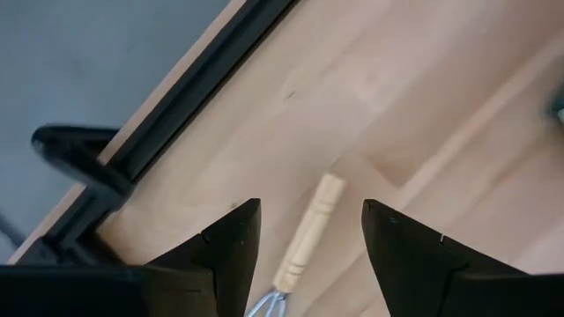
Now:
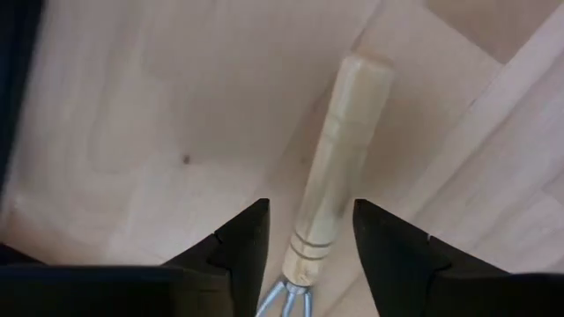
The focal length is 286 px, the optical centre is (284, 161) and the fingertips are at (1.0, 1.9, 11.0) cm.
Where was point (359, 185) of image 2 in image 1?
[324, 238]
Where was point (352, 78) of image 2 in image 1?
[326, 183]
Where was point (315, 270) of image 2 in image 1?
[293, 282]
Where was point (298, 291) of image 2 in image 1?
[279, 297]
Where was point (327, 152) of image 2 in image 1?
[310, 215]
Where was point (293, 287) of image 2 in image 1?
[276, 293]
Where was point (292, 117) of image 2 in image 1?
[293, 196]
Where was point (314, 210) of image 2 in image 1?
[298, 245]
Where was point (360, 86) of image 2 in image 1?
[330, 186]
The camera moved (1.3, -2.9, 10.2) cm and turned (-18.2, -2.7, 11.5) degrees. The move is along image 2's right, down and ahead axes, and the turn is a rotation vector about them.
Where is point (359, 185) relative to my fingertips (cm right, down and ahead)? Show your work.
In image 1: (324, 238)
Lens distortion: small
Without the rotation = (324, 238) rotated by (18.2, 2.7, -11.5) degrees = (342, 136)
Parallax in y = 136 - 185 = -49 px
Pixels from centre = 136 - 161 = -25 px
Depth = (focal length × move down - pixels from centre × move ahead) / parallax = (286 × (-2.9) - (-25) × 10.2) / (-49) = (-829.4 - (-255)) / (-49) = -574.4 / (-49) = 11.7 cm
Right of the camera = (x - centre x) × depth / focal length = (359 - 284) × 11.7 / 286 = 3.1 cm
Down from the camera = (y - centre y) × depth / focal length = (185 - 161) × 11.7 / 286 = 1.0 cm
Offset = (right, down, depth) - fingertips = (3.1, 1.0, 11.7) - (1.0, 1.9, 11.0) = (2.1, -0.9, 0.7) cm
Would closing now pinch that exact spot? maybe
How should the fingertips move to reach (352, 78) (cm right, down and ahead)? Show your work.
In image 1: (326, 183)
Lens distortion: small
Without the rotation = (326, 183) rotated by (18.2, 2.7, -11.5) degrees = (336, 80)
Parallax in x = 336 - 352 = -16 px
Pixels from centre = 336 - 284 = 52 px
Depth = (focal length × move right - pixels from centre × move ahead) / parallax = (286 × 1.3 - 52 × 10.2) / (-16) = (371.8 - 530.4) / (-16) = -158.6 / (-16) = 9.9 cm
Right of the camera = (x - centre x) × depth / focal length = (352 - 284) × 9.9 / 286 = 2.4 cm
Down from the camera = (y - centre y) × depth / focal length = (78 - 161) × 9.9 / 286 = -2.9 cm
Offset = (right, down, depth) - fingertips = (2.4, -2.9, 9.9) - (1.0, 1.9, 11.0) = (1.4, -4.8, -1.1) cm
Would closing now pinch that exact spot? no
